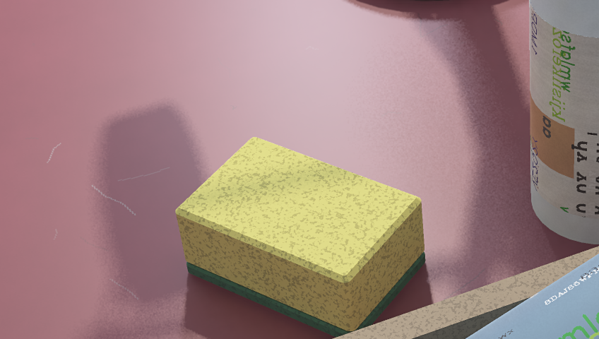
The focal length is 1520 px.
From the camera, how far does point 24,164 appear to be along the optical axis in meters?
0.738

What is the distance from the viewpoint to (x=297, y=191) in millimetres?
644

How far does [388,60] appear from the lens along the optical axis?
77.2 cm

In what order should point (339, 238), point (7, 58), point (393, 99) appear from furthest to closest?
1. point (7, 58)
2. point (393, 99)
3. point (339, 238)

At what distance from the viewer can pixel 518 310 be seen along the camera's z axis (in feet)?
1.336

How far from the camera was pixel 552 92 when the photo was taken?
61.6 cm

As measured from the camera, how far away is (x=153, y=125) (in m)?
0.751

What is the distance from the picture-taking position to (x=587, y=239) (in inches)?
25.77

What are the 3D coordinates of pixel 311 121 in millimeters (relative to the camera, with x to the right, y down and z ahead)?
(6, -23, 740)

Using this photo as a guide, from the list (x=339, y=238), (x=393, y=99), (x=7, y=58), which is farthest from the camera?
(x=7, y=58)

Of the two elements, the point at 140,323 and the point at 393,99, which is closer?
the point at 140,323

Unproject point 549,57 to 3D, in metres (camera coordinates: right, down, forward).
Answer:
(0.100, -0.045, 0.606)

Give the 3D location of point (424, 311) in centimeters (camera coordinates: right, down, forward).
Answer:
(3.9, 4.4, 46.8)

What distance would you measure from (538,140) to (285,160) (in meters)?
0.109

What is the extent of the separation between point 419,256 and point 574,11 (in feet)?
0.431

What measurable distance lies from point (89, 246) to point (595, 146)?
9.05 inches

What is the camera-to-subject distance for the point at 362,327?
62.5 centimetres

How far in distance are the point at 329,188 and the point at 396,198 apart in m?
0.029

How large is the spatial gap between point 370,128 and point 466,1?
11.5cm

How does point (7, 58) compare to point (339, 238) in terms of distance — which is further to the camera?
point (7, 58)

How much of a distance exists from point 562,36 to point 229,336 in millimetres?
184

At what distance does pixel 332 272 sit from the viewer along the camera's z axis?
0.605m
